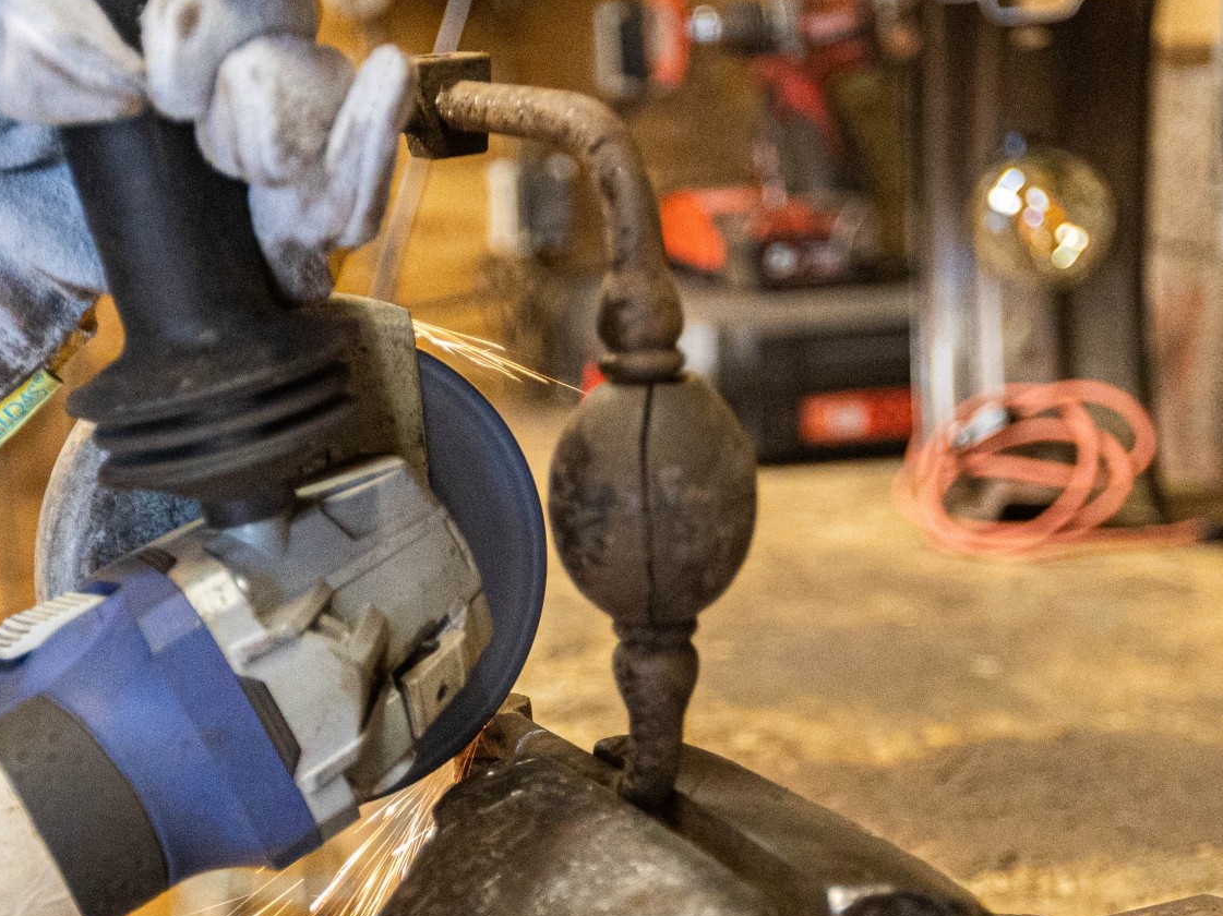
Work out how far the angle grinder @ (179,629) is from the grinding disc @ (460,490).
11.4 centimetres
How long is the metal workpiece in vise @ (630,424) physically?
14.4 centimetres
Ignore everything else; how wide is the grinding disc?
12.5 centimetres
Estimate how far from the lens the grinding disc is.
61.8 centimetres
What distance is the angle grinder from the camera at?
52.6 centimetres
